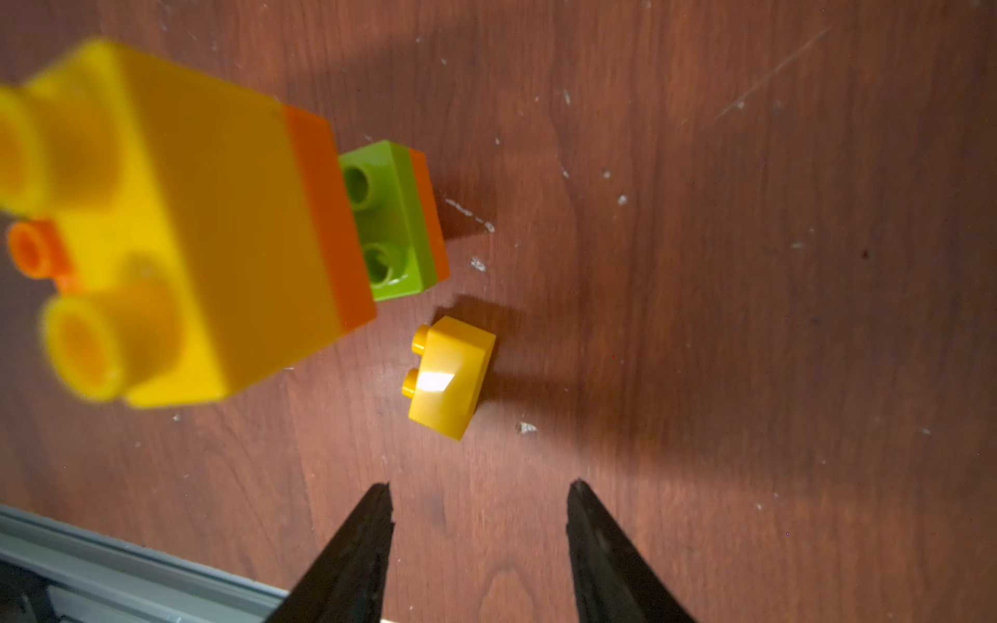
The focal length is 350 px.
lateral offset of the loose yellow lego brick at (447, 377) from the gripper fingers? Roughly is fine. Don't use digits.
Answer:
one centimetre left
In the gripper's own frame, what's the up/down move from the current aim to the loose yellow lego brick at (447, 377)? Roughly is fine. Don't use digits.
Answer:
two centimetres up
